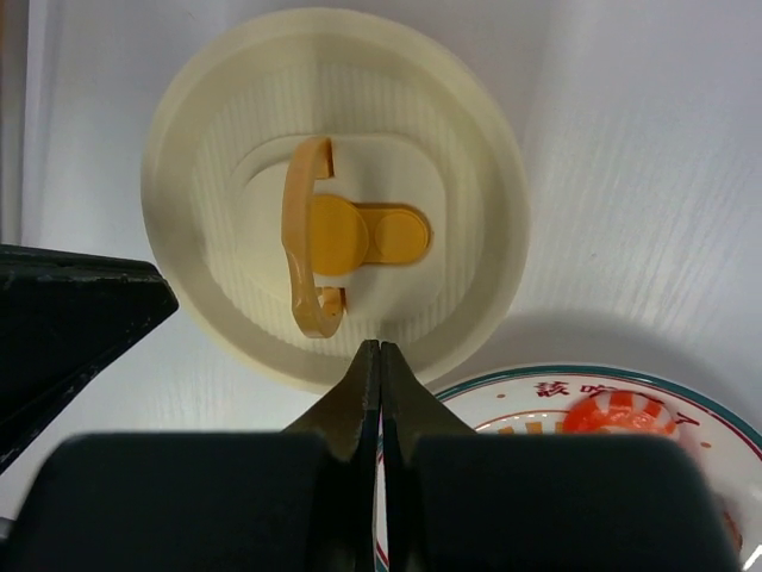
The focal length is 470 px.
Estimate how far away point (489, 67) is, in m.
0.164
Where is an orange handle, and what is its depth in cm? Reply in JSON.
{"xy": [318, 316], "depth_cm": 12.3}
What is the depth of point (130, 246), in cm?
22.3
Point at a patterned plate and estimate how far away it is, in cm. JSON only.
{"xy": [528, 399], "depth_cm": 20.8}
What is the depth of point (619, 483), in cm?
3.2
